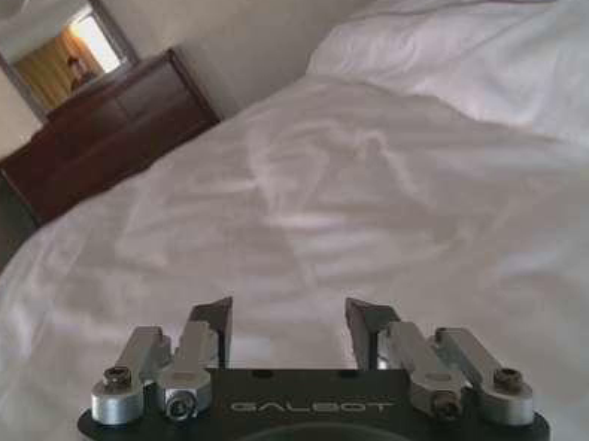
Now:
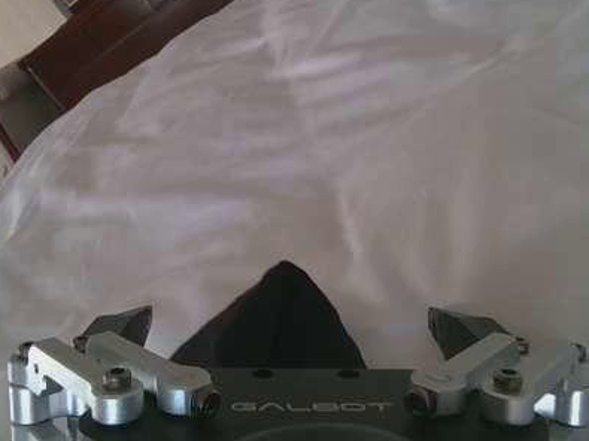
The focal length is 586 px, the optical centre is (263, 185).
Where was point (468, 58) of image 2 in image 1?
[431, 238]
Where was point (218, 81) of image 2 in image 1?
[217, 219]
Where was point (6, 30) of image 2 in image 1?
out of view
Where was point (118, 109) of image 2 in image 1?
[115, 231]
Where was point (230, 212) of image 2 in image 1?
[251, 349]
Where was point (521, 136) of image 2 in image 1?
[470, 315]
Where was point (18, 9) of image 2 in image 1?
out of view
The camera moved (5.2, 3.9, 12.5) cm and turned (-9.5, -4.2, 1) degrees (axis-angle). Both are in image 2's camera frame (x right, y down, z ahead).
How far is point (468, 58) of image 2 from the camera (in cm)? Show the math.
Match in image 1: (431, 238)
Lens distortion: small
Corrected for the turn = (431, 238) rotated by (9.5, 4.2, -1) degrees = (479, 137)
Disparity in y = 137 − 58 = 79 px
Pixels from centre = 137 − 185 = -48 px
Depth = (focal length × move down − pixels from centre × move ahead) ÷ disparity = (586 × 3.9 − (-48) × 12.5) ÷ 79 = (2285.4 − (-600)) ÷ 79 = 2885.4 ÷ 79 = 36.5 cm
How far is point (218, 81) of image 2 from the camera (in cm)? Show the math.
Match in image 1: (217, 219)
Lens distortion: small
Corrected for the turn = (217, 219) rotated by (9.5, 4.2, -1) degrees = (260, 122)
Disparity in x = 260 − 218 = 42 px
Pixels from centre = 260 − 263 = -3 px
Depth = (focal length × move right − pixels from centre × move ahead) ÷ disparity = (586 × 5.2 − (-3) × 12.5) ÷ 42 = (3047.2 − (-37.5)) ÷ 42 = 3084.7 ÷ 42 = 73.4 cm
